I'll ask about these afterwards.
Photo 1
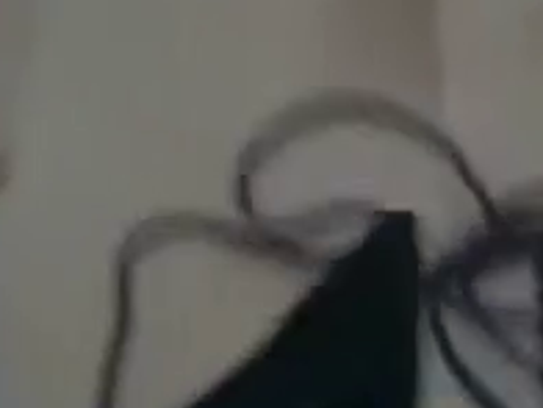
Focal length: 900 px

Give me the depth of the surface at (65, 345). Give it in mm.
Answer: 234 millimetres.
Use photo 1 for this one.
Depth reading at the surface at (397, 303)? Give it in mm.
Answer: 81 millimetres.
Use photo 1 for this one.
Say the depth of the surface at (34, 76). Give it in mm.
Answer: 278 millimetres.
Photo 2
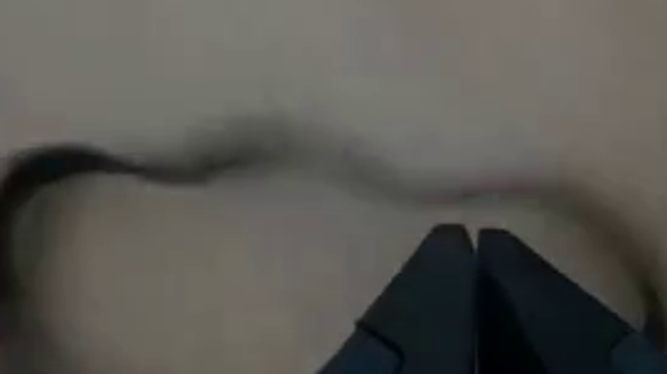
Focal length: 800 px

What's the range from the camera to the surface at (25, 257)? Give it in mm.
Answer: 191 millimetres.
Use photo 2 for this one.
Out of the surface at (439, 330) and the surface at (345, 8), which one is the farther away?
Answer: The surface at (345, 8).
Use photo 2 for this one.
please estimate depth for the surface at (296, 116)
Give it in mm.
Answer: 168 millimetres.
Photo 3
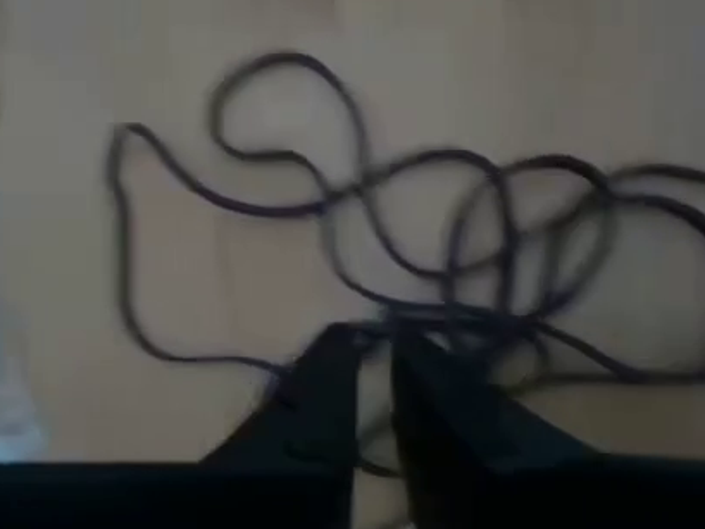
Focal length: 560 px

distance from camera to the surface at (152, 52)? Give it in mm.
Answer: 174 millimetres.
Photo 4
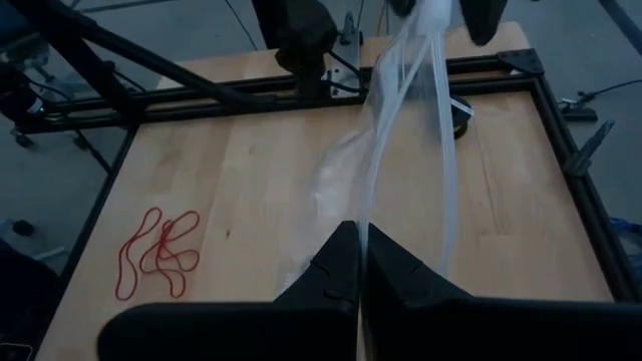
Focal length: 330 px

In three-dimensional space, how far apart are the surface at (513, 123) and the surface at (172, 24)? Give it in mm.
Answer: 2469 millimetres.
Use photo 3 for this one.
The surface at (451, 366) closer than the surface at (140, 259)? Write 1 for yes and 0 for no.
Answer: 1
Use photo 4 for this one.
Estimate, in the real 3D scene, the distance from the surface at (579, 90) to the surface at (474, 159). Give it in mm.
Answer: 1367 millimetres.
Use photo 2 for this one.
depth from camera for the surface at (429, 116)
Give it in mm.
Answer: 158 millimetres.
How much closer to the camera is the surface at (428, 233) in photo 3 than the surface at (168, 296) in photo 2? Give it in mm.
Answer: 40 millimetres.
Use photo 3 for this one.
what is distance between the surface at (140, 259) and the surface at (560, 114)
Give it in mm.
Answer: 120 millimetres.
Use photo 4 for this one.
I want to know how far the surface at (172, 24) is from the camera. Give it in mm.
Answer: 2286 millimetres.
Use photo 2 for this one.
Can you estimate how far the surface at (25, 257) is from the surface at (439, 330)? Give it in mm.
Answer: 142 millimetres.
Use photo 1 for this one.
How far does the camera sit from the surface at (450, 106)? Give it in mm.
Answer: 207 millimetres.
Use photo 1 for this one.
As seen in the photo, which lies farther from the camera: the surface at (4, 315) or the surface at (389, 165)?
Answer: The surface at (4, 315).
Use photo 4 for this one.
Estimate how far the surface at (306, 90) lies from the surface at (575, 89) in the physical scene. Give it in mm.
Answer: 1467 millimetres.
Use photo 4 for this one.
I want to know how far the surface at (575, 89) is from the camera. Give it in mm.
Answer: 1441 millimetres.
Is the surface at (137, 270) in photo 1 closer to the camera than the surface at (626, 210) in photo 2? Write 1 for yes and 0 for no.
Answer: 0
